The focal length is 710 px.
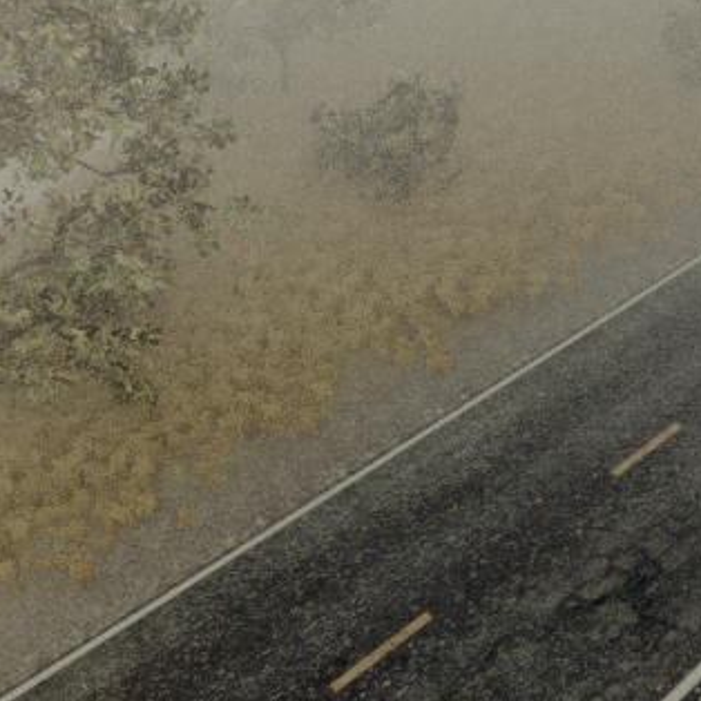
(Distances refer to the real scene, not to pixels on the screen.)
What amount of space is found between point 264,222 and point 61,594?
15.4 metres

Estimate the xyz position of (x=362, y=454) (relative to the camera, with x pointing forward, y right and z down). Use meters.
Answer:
(16.02, 0.26, 2.44)

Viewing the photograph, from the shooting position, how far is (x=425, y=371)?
60.1ft

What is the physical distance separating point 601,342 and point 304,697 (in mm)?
11777

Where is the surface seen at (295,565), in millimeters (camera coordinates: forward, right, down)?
(13324, -1073, 4231)

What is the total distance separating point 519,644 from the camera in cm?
1169

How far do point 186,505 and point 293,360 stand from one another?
17.6 ft

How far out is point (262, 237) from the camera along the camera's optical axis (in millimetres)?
23820

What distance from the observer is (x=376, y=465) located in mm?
15512

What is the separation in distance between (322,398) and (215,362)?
325 cm

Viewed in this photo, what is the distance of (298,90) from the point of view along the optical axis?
33.9 metres

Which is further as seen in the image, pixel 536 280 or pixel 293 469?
pixel 536 280

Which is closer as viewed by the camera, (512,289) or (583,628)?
(583,628)

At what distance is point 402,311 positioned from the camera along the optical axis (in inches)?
809

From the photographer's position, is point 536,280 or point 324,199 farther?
point 324,199

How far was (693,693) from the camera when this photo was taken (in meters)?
11.0

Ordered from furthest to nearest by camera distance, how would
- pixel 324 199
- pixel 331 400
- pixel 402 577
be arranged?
pixel 324 199 > pixel 331 400 > pixel 402 577

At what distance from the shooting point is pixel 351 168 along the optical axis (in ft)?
87.9

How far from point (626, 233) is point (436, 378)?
352 inches

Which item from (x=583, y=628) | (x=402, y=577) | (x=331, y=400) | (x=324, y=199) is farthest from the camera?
(x=324, y=199)

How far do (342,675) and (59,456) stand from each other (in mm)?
9258
